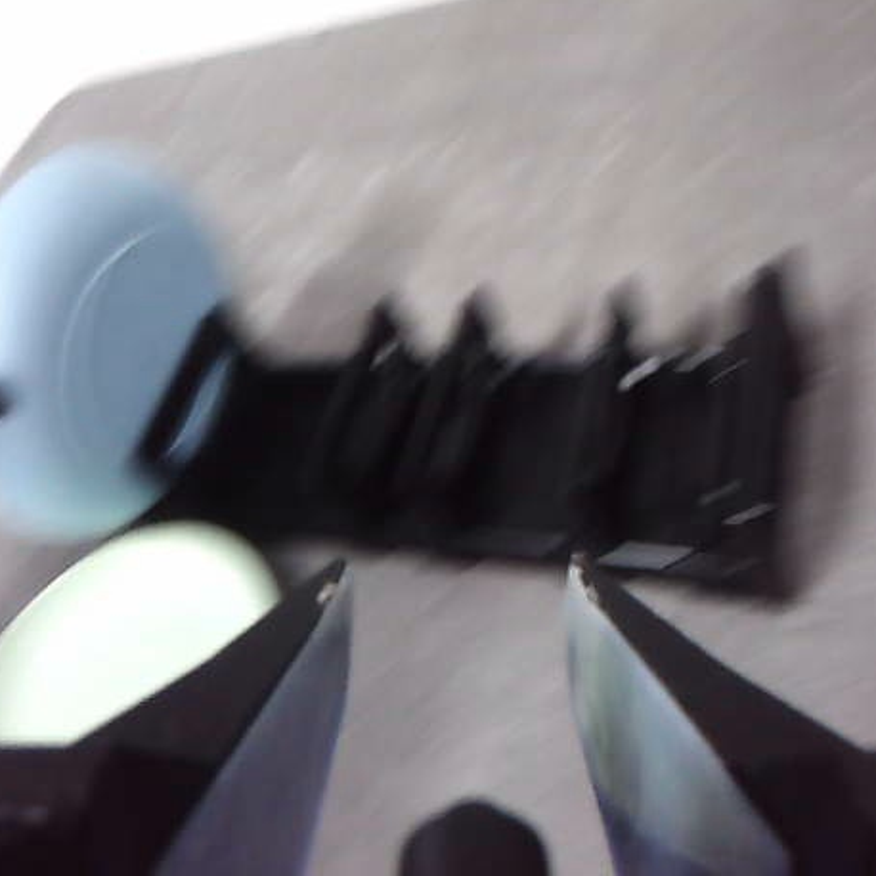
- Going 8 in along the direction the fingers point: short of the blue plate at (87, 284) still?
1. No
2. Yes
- 2
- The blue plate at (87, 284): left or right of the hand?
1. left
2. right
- 1
